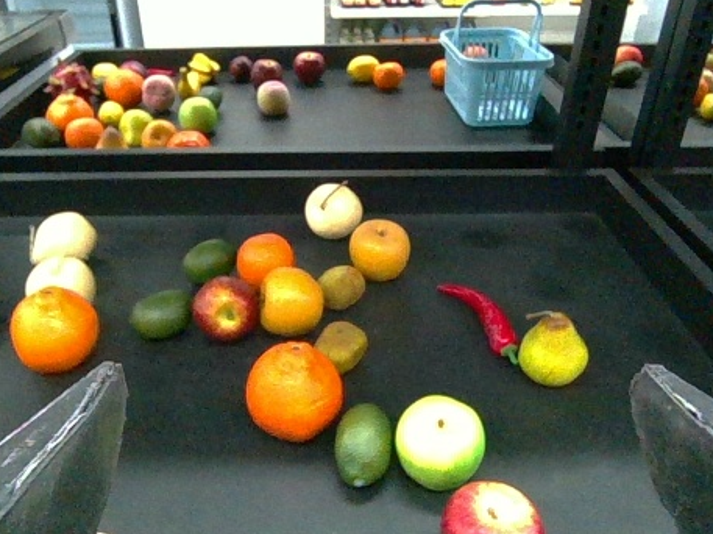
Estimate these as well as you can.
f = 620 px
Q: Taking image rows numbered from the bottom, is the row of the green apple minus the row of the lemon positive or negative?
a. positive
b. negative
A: b.
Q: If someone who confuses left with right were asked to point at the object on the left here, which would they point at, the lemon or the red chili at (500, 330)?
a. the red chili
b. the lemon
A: a.
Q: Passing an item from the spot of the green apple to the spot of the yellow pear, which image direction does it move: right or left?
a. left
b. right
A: b.
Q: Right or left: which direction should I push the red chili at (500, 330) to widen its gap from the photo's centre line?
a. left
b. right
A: b.
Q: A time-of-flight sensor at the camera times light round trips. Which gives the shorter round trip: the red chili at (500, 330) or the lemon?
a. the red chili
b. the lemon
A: a.
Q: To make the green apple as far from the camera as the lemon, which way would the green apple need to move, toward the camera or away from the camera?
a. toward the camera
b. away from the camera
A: b.
